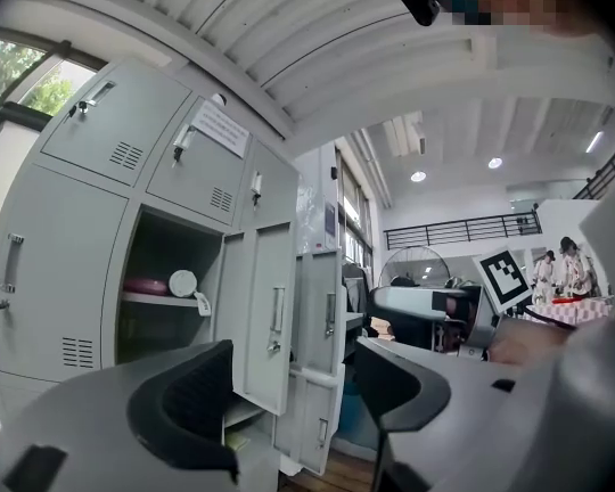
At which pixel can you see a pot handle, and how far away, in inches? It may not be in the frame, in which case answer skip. skip
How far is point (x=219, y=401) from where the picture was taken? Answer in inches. 2.8 inches.
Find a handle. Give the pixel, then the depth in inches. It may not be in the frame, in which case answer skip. (x=278, y=311), 13.1 inches
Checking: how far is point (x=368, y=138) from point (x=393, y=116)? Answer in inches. 132.3 inches.
